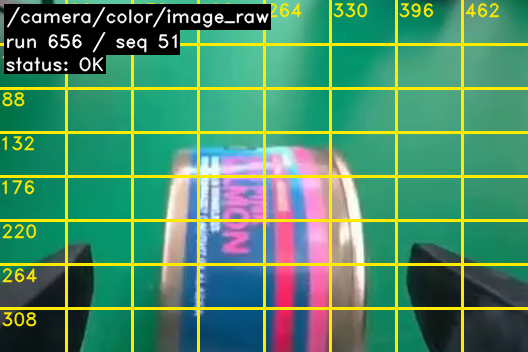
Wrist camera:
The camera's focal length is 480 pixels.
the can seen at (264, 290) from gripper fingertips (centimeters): 1.0
